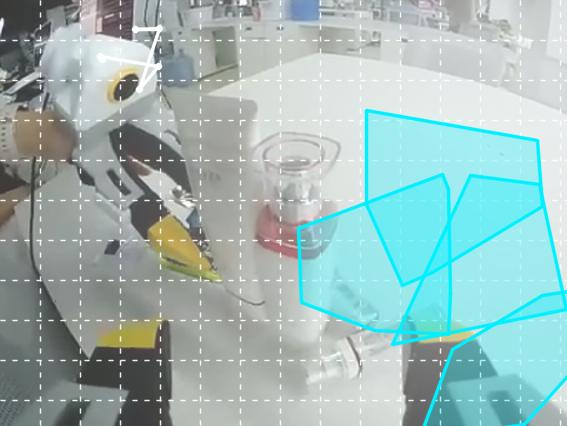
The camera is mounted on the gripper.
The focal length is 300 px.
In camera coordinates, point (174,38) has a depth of three hundred nine centimetres.
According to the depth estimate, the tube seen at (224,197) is sixteen centimetres from the camera.
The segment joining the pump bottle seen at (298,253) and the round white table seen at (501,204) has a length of thirty-five centimetres.
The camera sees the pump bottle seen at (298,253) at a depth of fourteen centimetres.
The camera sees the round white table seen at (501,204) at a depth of thirty-three centimetres.
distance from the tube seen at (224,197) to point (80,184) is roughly forty-two centimetres
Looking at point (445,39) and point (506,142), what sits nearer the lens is point (506,142).
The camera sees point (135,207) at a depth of eighteen centimetres.
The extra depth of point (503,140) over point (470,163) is six centimetres.
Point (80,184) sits forty-three centimetres from the camera.
